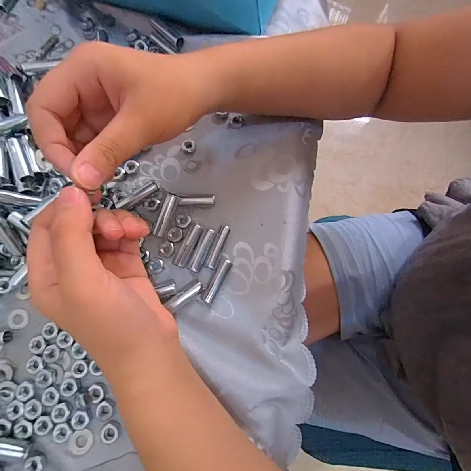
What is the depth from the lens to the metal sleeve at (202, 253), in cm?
24.6
